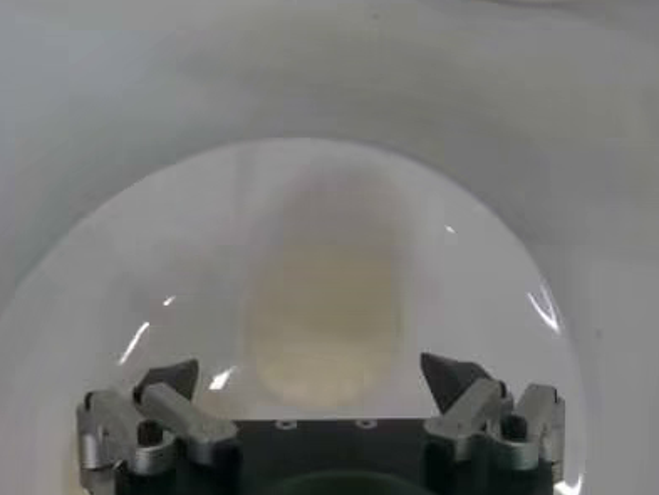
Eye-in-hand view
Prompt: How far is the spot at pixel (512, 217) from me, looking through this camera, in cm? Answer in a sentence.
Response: The estimated depth of the spot at pixel (512, 217) from the camera is 32.5 centimetres.

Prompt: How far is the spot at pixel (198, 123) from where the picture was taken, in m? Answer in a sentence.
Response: Along the camera's viewing axis, the spot at pixel (198, 123) is 0.267 metres out.

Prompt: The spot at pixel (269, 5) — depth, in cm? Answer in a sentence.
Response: Measured from the camera, the spot at pixel (269, 5) is 27.8 centimetres away.

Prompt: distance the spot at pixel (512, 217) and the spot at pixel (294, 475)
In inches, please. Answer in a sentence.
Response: The vector from the spot at pixel (512, 217) to the spot at pixel (294, 475) has a length of 9.0 inches.

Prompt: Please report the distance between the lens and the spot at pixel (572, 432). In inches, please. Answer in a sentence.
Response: The spot at pixel (572, 432) sits 12.5 inches from the camera.

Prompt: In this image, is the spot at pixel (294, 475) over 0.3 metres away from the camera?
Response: No.

